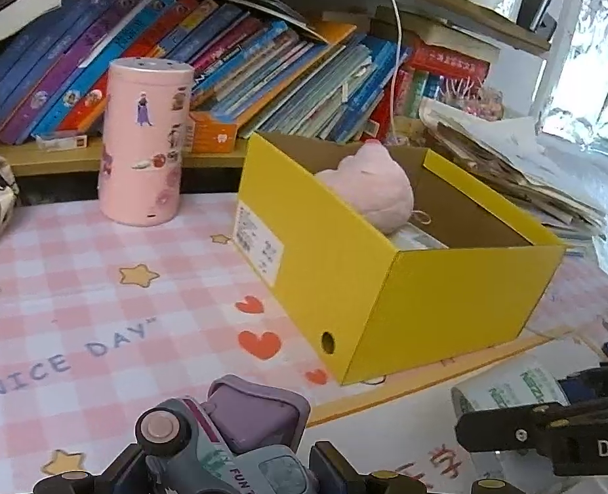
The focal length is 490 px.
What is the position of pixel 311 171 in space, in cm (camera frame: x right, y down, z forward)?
(0.9, -7.9, 50.7)

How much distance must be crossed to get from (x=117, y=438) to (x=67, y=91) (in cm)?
43.9

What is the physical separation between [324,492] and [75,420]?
217mm

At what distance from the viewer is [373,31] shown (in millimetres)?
845

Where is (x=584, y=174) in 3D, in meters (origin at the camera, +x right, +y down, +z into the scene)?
(0.856, -0.254, 1.315)

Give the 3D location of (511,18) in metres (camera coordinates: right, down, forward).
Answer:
(0.359, -0.399, 0.718)

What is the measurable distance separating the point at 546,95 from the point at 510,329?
0.602 metres

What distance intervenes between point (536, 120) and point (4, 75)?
2.908 ft

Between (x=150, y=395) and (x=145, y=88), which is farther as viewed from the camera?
(x=145, y=88)

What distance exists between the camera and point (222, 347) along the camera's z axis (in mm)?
364

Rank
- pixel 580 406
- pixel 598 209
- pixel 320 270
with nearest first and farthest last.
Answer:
pixel 580 406
pixel 320 270
pixel 598 209

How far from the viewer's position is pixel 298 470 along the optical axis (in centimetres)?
11.7

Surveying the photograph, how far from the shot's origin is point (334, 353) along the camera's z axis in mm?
365

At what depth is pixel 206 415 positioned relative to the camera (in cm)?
12.6

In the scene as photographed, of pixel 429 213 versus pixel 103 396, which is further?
pixel 429 213

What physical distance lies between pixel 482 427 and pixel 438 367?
22.5 centimetres

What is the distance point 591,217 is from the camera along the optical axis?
698mm

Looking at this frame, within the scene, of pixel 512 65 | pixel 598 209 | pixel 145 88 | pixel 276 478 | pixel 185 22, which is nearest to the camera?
pixel 276 478

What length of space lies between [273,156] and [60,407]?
0.882 feet

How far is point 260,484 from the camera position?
11.0 cm

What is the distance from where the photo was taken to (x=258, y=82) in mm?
660

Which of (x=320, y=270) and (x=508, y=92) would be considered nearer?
(x=320, y=270)

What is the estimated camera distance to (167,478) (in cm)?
11.1
